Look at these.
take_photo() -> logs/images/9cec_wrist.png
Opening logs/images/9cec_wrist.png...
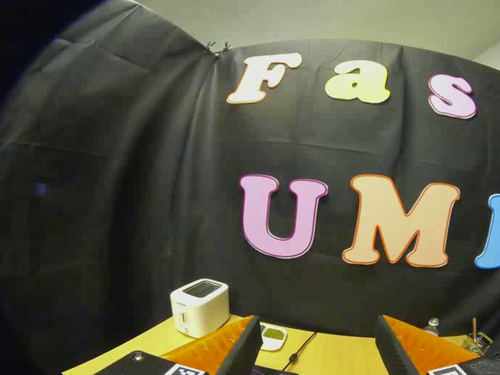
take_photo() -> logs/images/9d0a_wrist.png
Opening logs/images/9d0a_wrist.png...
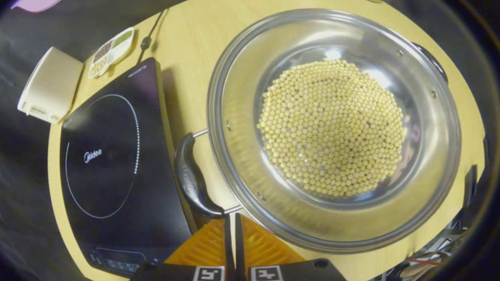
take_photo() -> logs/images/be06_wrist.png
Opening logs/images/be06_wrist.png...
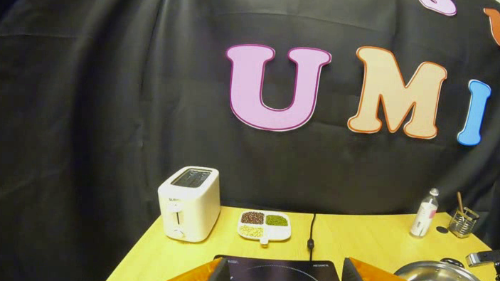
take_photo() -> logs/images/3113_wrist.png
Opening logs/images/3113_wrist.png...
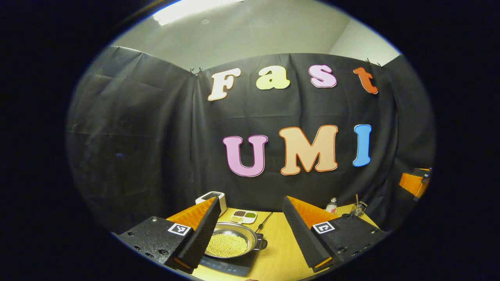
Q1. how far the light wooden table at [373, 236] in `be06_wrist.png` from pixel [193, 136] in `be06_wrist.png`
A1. Approx. 69.5 centimeters

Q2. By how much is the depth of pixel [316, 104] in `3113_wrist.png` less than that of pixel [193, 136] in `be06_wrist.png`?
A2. 17.1 centimeters

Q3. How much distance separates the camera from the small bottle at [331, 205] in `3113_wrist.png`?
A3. Approx. 46.4 centimeters

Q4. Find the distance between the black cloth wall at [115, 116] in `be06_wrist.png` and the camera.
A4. Approx. 70.2 centimeters

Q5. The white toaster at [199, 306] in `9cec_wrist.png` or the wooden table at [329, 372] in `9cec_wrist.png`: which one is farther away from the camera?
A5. The white toaster

